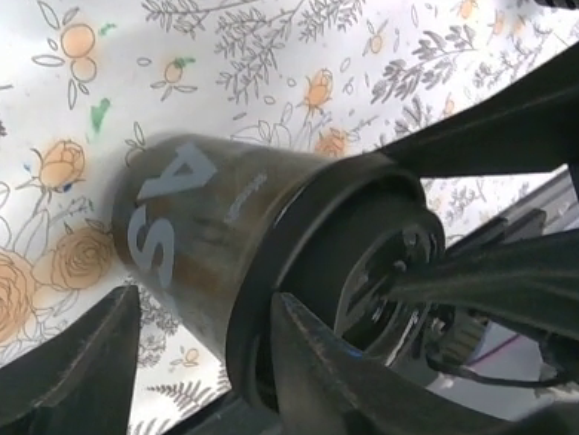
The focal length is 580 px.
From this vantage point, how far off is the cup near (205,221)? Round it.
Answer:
17 cm
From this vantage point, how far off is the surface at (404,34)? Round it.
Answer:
34 cm
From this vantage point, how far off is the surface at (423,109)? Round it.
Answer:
38 cm
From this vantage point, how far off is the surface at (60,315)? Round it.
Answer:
22 cm
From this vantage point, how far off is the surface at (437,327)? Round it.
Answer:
48 cm
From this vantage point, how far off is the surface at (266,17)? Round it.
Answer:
26 cm
